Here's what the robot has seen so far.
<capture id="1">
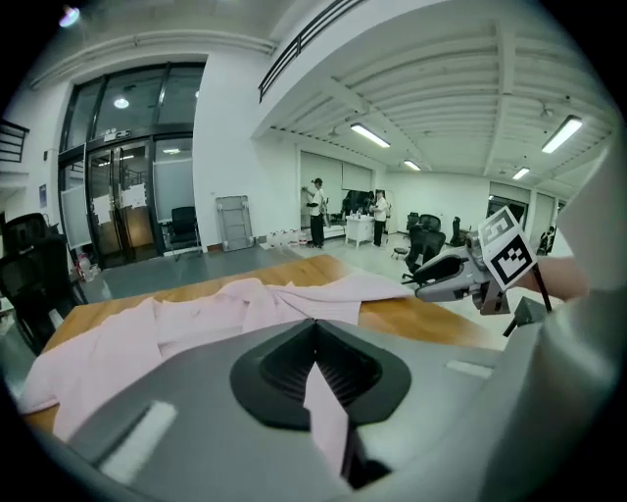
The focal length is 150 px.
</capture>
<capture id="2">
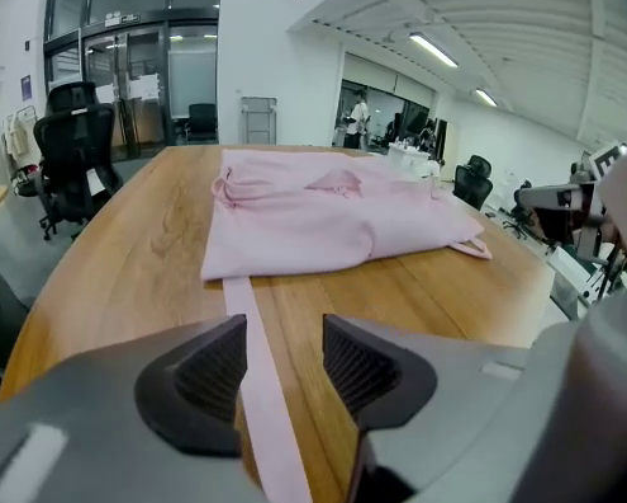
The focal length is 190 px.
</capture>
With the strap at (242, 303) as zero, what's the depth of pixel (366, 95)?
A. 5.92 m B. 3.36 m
B
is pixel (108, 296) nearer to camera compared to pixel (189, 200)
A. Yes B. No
A
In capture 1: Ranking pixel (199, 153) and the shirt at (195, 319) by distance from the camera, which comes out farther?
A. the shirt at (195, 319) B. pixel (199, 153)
B
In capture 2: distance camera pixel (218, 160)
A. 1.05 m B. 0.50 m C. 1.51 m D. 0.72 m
B
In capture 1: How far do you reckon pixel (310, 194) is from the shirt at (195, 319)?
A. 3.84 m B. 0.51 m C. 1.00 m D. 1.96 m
A
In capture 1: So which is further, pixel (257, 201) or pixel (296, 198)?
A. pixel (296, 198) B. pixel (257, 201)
A
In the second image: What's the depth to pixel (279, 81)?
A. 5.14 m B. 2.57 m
B
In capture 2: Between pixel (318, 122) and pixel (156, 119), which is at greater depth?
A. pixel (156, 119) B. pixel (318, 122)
B
